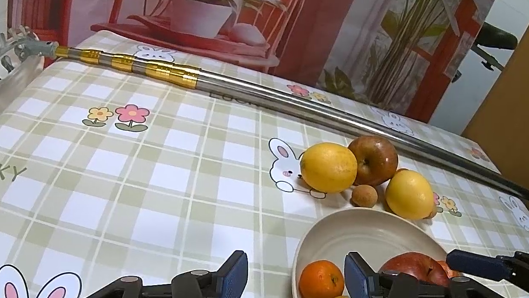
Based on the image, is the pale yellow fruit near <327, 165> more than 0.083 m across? no
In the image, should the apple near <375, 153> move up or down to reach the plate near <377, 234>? down
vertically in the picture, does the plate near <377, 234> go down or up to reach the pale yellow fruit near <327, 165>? up
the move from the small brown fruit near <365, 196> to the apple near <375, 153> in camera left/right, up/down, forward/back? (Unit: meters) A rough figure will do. 0.01 m to the right, 0.05 m up and 0.01 m forward
